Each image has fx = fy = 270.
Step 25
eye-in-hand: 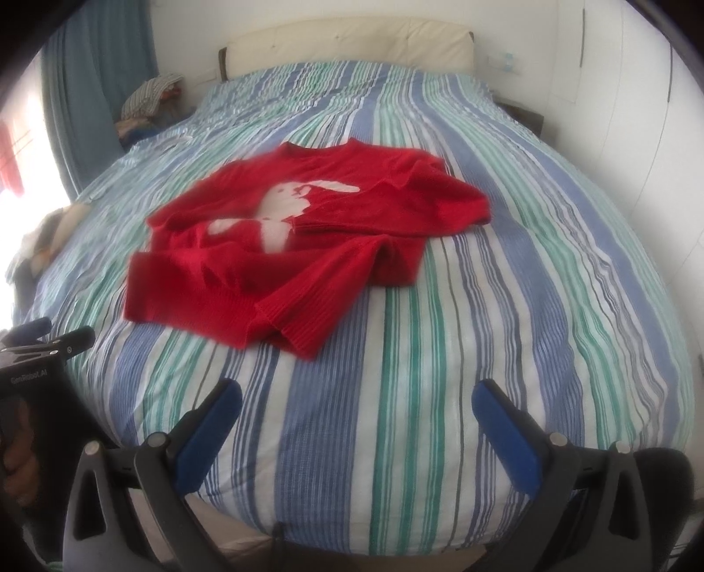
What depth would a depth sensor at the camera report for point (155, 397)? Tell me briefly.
Looks like 7.2 inches.
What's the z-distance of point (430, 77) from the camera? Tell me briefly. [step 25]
Roughly 42.3 inches from the viewpoint.
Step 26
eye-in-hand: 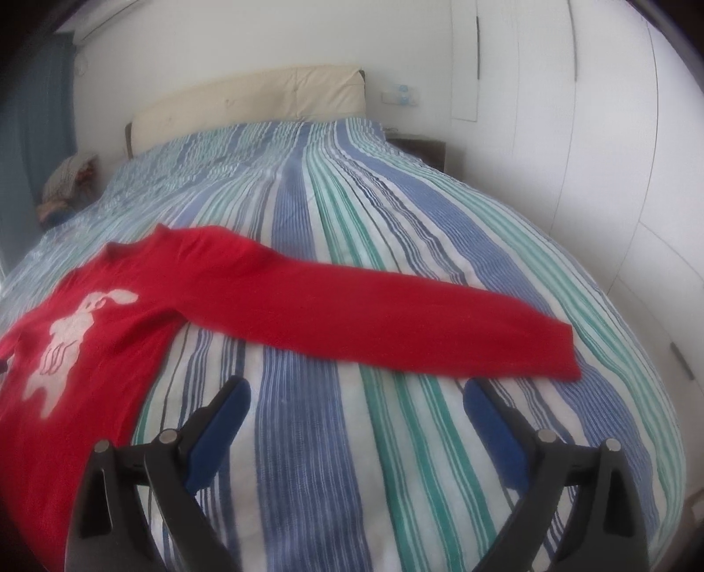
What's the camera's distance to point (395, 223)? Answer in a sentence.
Point (395, 223) sits about 13.0 inches away.
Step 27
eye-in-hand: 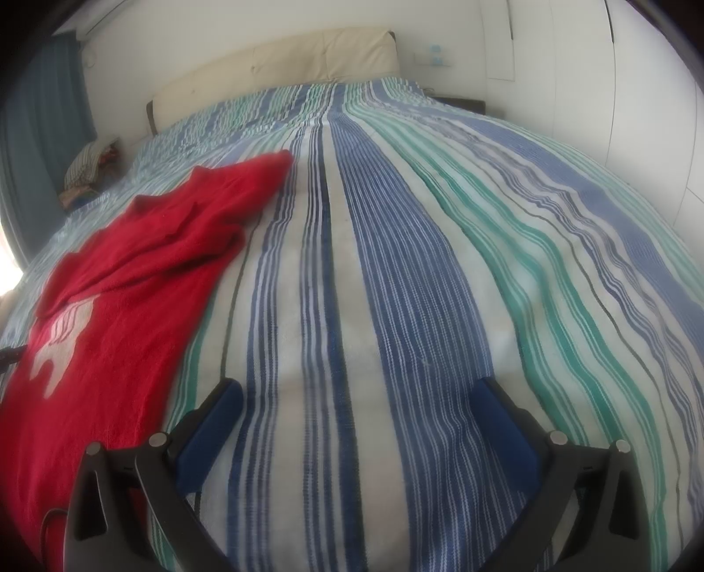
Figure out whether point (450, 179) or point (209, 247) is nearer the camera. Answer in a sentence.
That would be point (209, 247).
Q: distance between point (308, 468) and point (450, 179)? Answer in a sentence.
My estimate is 9.3 inches.
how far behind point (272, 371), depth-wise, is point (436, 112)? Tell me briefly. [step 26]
Just about 54.5 inches.
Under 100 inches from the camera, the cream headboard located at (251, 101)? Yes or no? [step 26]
Yes.
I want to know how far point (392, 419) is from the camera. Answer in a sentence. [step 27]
I'd say 3.3 inches.
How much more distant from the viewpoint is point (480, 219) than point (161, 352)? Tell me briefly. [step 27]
Close to 2.1 inches.
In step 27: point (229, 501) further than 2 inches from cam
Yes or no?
Yes.
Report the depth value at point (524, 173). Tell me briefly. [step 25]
Roughly 15.4 inches from the viewpoint.
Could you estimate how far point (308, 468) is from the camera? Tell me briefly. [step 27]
Approximately 2.9 inches.
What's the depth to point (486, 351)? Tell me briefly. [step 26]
Close to 7.0 inches.
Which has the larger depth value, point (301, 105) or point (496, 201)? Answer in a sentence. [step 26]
Point (301, 105) is the more distant one.
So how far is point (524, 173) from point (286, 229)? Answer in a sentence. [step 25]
It's about 17.3 inches.
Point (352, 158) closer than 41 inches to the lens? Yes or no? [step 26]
Yes.
